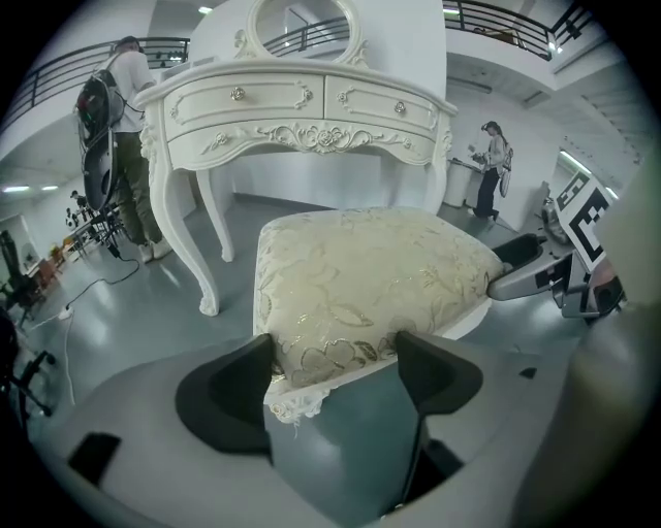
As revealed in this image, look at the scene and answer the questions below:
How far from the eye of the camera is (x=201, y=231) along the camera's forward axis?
1068 mm

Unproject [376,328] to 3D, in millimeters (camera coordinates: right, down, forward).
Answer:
(28, 42, 88)

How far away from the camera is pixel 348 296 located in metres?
0.099

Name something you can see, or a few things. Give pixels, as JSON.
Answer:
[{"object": "white dressing table", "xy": [300, 113]}]

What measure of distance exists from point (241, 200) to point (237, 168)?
1.188 feet

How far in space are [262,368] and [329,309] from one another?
0.051 m

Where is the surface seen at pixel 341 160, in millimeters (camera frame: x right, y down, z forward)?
(86, -746, 1042)

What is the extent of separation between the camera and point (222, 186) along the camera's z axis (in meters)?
1.331

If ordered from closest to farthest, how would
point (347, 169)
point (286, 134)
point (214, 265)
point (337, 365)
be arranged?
point (337, 365)
point (286, 134)
point (214, 265)
point (347, 169)

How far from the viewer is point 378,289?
10.3 cm

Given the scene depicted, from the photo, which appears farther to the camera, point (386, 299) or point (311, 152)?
point (311, 152)

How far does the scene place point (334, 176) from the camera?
3.723 ft

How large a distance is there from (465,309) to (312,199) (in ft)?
4.487

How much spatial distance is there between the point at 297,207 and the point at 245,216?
1.601 feet

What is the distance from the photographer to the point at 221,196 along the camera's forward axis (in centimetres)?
133.2

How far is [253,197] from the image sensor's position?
151.2 centimetres

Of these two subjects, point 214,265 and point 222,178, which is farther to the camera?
point 222,178

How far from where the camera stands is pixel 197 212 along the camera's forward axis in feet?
4.540
